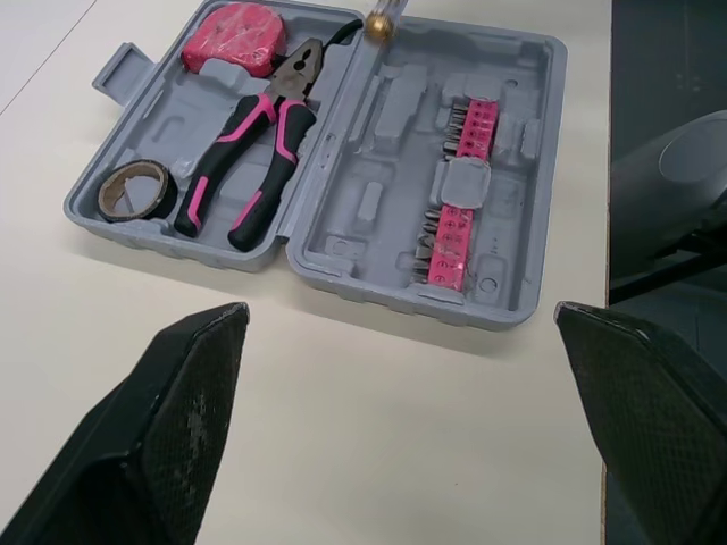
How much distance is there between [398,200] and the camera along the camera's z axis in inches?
9.41

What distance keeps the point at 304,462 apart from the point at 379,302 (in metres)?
0.077

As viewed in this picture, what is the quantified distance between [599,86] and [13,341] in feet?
1.186

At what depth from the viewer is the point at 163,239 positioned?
224 mm

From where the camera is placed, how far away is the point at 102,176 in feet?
0.820

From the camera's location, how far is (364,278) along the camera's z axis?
21.9cm

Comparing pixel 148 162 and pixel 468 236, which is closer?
pixel 468 236

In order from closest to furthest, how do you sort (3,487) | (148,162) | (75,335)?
(3,487)
(75,335)
(148,162)

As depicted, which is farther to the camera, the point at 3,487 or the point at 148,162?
the point at 148,162

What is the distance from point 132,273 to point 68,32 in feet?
0.758

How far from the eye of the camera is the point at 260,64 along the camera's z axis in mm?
286

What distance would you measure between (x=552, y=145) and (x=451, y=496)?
184 mm

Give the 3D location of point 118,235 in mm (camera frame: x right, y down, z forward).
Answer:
(-129, -18, 231)

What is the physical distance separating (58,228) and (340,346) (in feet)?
0.573

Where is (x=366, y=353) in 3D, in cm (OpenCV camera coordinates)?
(-0.1, 3.8, 20.8)

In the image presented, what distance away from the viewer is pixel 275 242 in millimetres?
225

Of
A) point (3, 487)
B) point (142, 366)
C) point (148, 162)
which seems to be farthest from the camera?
point (148, 162)

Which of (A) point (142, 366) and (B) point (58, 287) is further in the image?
(B) point (58, 287)

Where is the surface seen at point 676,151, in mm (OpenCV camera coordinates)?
(247, -96, 357)

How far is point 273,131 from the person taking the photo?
267 millimetres

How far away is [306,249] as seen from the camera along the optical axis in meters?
0.217

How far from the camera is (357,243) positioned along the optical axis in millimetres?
227

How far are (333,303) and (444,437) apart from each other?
79 mm
